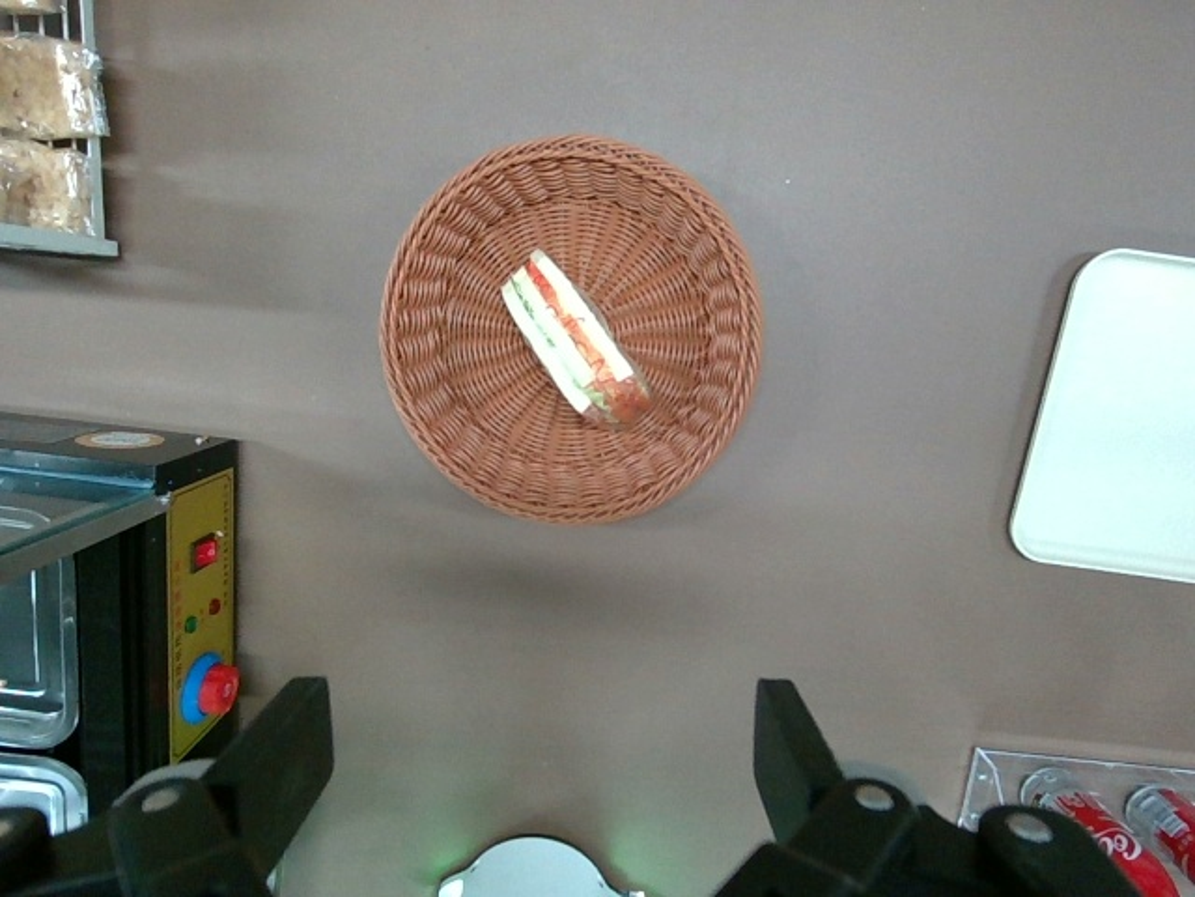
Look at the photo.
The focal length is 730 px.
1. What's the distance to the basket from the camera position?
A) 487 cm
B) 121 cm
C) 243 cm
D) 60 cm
D
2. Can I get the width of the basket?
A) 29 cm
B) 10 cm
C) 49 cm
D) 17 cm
A
